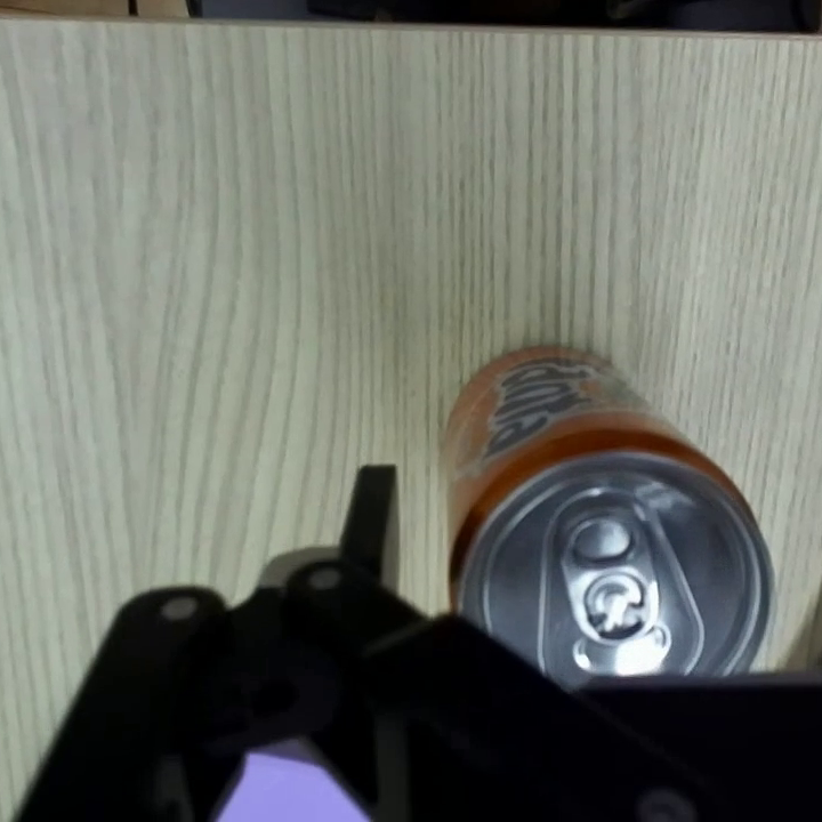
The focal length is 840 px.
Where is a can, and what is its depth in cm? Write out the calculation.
Location: (611, 557)
Endpoints: (451, 522), (747, 506)
Apparent size = √((747 - 451)² + (522 - 506)²) = 296 px
Actual size ≈ 4.9 cm
Distance = focal length × actual size / apparent size = 840 × 4.9 / 296 = 13.9 cm
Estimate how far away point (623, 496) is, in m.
0.135
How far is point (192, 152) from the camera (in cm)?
22.3
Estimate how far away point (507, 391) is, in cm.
18.9
